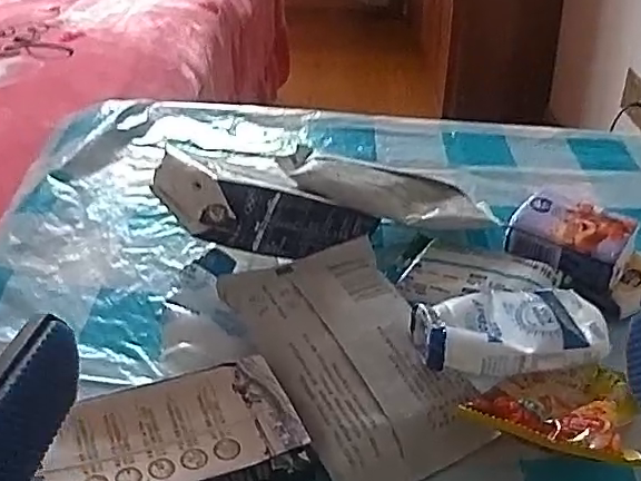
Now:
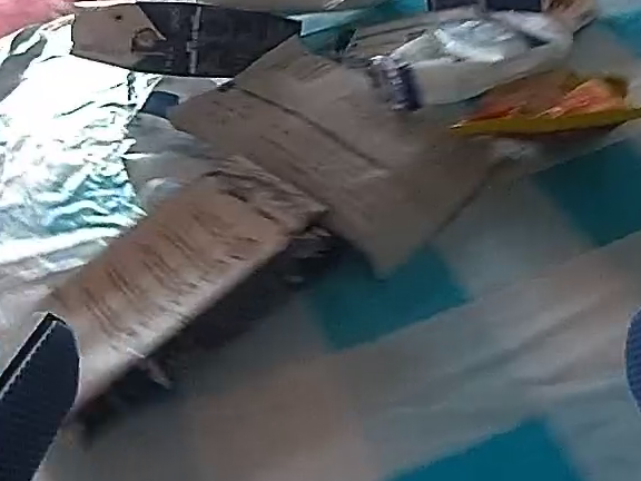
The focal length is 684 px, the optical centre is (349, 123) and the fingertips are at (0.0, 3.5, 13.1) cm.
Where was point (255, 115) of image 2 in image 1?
[293, 317]
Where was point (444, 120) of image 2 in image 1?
[457, 391]
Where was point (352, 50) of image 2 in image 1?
[414, 270]
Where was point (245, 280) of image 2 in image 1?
[217, 476]
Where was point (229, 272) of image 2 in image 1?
[205, 467]
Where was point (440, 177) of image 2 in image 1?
[433, 440]
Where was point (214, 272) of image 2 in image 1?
[194, 460]
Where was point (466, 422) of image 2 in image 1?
out of view
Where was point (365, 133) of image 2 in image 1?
[383, 374]
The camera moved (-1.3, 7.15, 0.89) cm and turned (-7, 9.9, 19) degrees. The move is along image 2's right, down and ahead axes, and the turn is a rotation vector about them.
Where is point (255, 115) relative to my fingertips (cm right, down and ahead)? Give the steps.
Match in image 1: (293, 317)
Lens distortion: small
With the camera's turn undone = (293, 317) rotated by (7, -9.9, -19) degrees = (230, 261)
Shift in y = 261 - 115 = 146 px
Pixels from centre = 261 - 123 = 138 px
Depth = (focal length * move down - pixels from centre * move ahead) / shift = (684 * 7.15 - 138 * 0.89) / 146 = (4890.6 - 122.82) / 146 = 4767.78 / 146 = 32.7 cm
Right of the camera = (x - centre x) * depth / focal length = (255 - 349) * 32.7 / 684 = -4.5 cm
Down from the camera = (y - centre y) * depth / focal length = (115 - 123) * 32.7 / 684 = -0.4 cm
From the fingertips = (right, down, depth) - fingertips = (-4.5, -0.4, 32.7) - (0.0, 3.5, 13.1) = (-4.5, -3.9, 19.6) cm
Between the fingers? no
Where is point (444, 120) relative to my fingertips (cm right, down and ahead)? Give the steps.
Match in image 1: (457, 391)
Lens distortion: too large to triangulate
Depth: about 30.6 cm
Right of the camera = (x - centre x) * depth / focal length = (444 - 349) * 30.6 / 684 = 4.2 cm
Down from the camera = (y - centre y) * depth / focal length = (120 - 123) * 30.6 / 684 = -0.1 cm
From the fingertips = (right, down, depth) - fingertips = (4.2, -0.1, 30.6) - (0.0, 3.5, 13.1) = (4.2, -3.6, 17.5) cm
Between the fingers? no
